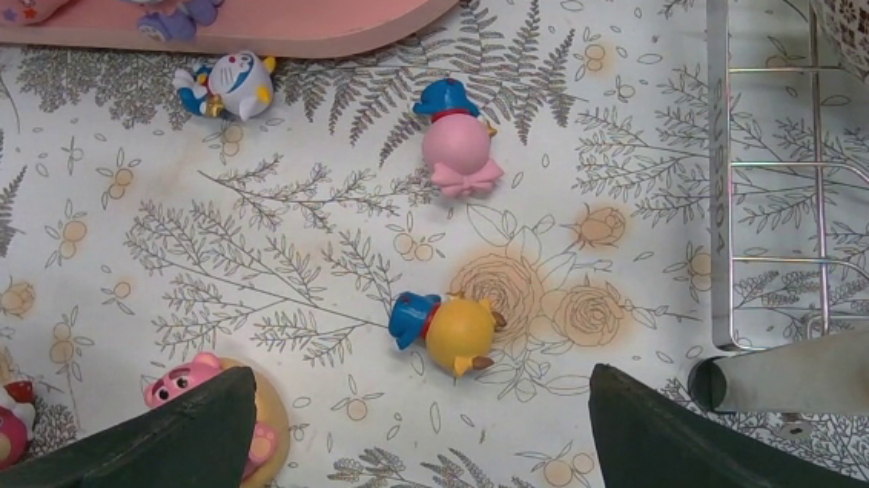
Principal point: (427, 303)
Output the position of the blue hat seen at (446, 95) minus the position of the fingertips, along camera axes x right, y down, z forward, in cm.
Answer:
(0.9, -10.9, 11.3)
